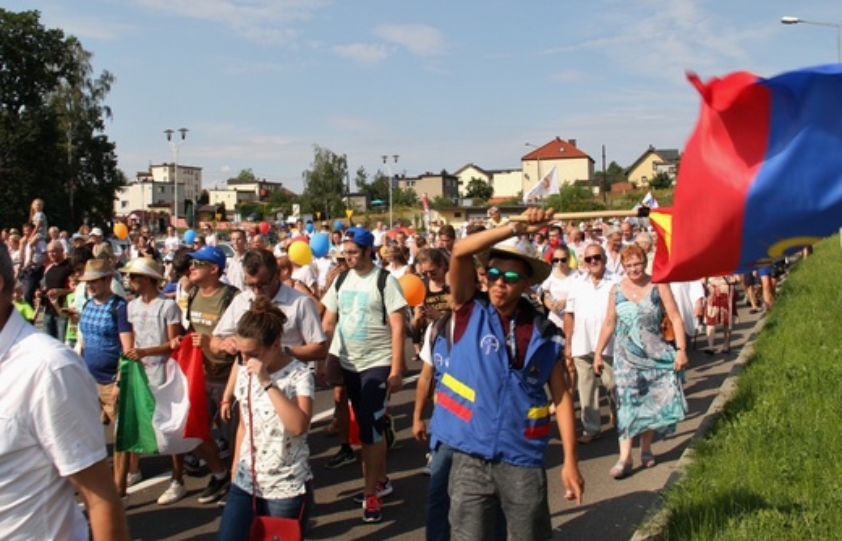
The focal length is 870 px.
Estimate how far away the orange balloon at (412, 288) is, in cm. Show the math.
Endpoints: (406, 272), (418, 306)
Physical size ≈ 31.9 cm
Size in pixels = sqrt((418 - 406)^2 + (306 - 272)^2) = 36 px
Distance = focal length * physical size / size in pixels = 870 * 31.9 / 36 = 770.9 cm
